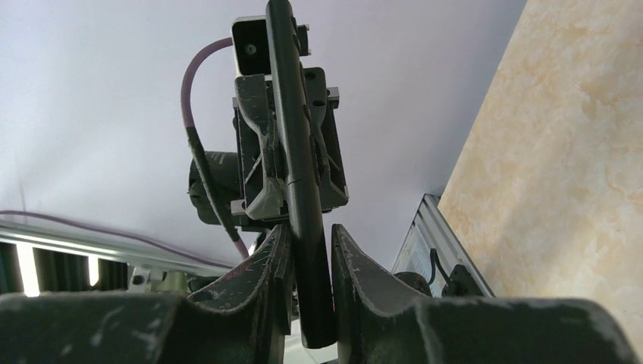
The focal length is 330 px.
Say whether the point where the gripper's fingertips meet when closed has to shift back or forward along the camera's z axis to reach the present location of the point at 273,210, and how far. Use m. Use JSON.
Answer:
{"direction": "forward", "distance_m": 0.041}

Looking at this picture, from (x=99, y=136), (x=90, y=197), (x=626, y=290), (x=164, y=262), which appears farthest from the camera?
(x=164, y=262)

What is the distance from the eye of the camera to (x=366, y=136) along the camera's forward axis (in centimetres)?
64.3

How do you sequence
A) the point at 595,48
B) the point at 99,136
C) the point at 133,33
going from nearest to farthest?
the point at 595,48 → the point at 133,33 → the point at 99,136

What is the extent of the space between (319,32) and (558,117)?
0.379m

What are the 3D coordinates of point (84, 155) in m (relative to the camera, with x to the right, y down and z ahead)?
(-0.470, -0.058, 0.643)

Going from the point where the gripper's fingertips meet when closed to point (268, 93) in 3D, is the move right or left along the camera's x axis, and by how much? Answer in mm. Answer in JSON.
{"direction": "left", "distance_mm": 32}

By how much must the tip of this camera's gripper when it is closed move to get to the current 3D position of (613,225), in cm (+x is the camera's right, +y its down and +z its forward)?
(27.1, 1.8, 14.8)

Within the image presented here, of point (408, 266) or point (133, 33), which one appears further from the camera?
point (408, 266)

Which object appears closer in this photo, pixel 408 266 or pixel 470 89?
pixel 470 89

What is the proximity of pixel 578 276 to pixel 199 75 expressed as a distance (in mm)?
611

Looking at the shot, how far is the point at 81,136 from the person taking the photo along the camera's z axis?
0.625 m

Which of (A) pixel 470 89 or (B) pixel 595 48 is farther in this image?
(A) pixel 470 89

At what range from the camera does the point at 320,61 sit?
0.579 m

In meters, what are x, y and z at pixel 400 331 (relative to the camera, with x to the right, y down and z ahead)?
(0.010, 0.019, 0.042)

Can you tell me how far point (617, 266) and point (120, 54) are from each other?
73.3 cm

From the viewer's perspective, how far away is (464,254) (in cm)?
51.7

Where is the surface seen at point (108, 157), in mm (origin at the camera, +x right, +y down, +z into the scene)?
(-425, -53, 647)

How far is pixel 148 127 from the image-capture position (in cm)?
62.3

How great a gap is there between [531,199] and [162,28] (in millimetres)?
616

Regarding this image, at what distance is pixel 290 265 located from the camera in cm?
12.5

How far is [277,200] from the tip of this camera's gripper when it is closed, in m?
0.033

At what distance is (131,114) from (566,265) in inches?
27.68

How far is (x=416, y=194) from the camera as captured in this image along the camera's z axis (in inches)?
27.72

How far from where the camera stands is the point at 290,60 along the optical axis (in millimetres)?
147

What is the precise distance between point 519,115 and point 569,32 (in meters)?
0.111

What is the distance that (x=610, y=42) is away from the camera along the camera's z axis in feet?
1.104
